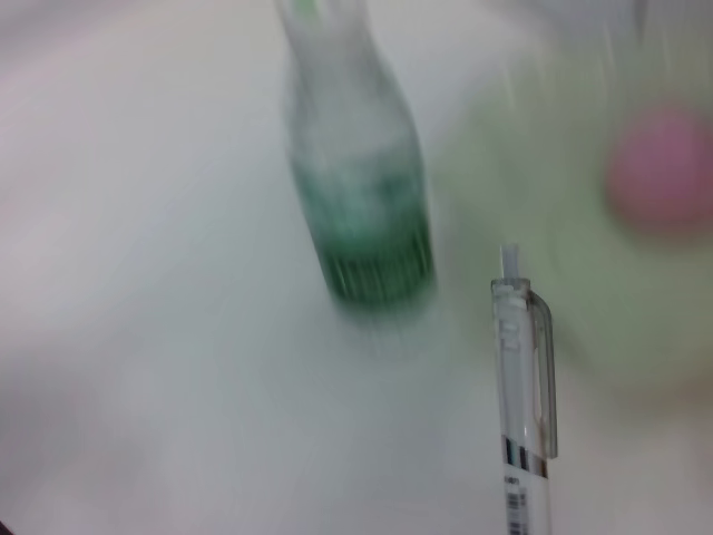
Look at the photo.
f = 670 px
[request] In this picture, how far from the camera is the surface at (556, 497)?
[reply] about 29 cm
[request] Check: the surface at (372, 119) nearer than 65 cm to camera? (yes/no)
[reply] yes
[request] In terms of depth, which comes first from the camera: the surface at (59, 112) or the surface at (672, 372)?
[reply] the surface at (672, 372)
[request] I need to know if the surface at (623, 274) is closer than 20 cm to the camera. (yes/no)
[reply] no
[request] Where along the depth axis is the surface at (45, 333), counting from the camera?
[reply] about 39 cm
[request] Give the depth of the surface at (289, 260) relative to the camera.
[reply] about 39 cm
